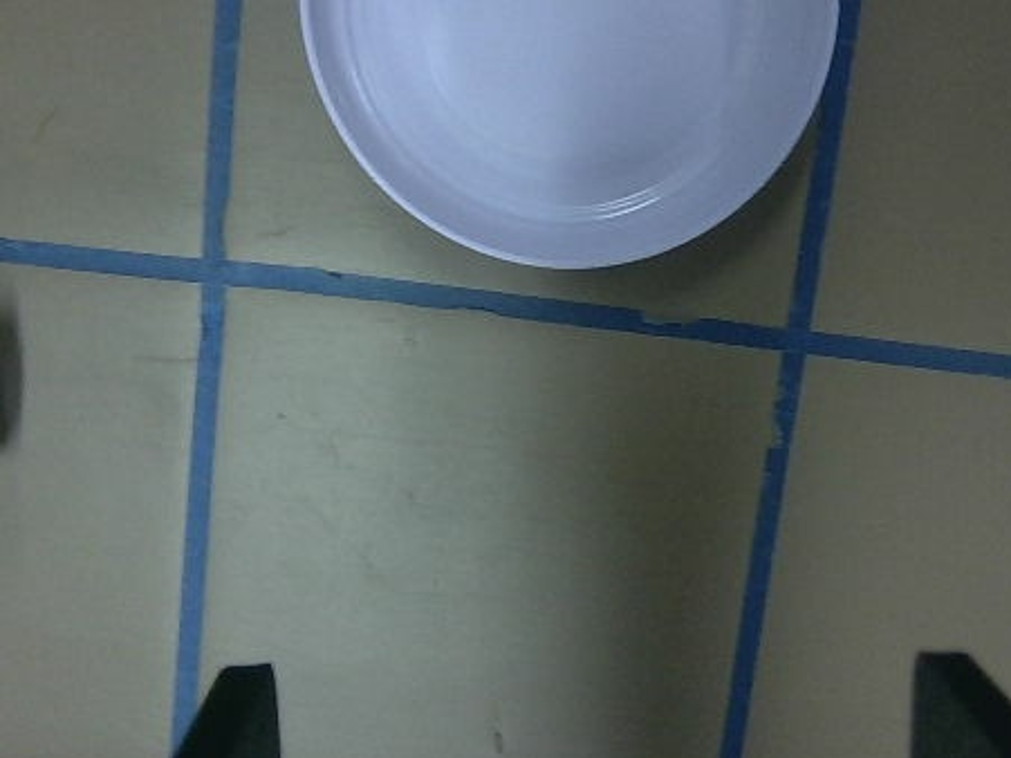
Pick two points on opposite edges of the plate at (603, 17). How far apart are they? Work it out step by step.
Physical size ≈ 20.1 cm
Edge pixels: (301, 17), (835, 17)
Size in the image = 835 - 301 = 534 px
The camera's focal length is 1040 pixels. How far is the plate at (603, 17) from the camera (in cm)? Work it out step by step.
Distance from the camera = focal length × physical size / size in the image = 1040 × 20.1 / 534 = 39.1 cm
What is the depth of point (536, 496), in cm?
44.7
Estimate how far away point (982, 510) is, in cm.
45.1
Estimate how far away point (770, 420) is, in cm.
44.3
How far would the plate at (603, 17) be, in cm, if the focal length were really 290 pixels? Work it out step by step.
Distance from the camera = focal length × physical size / size in the image = 290 × 20.1 / 534 = 10.9 cm
